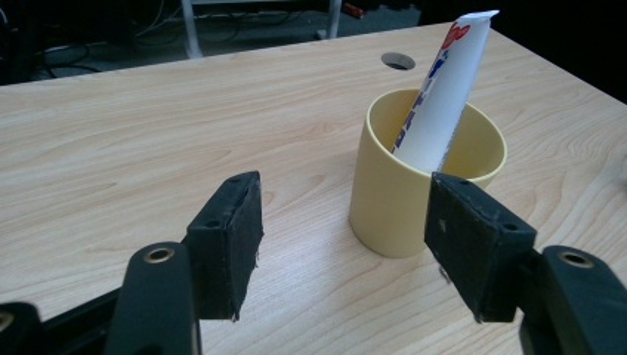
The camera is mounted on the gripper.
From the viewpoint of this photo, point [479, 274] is 7.4 centimeters away.
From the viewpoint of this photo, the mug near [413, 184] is 17.5 centimeters away.
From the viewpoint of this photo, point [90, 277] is 21.3 centimeters away.
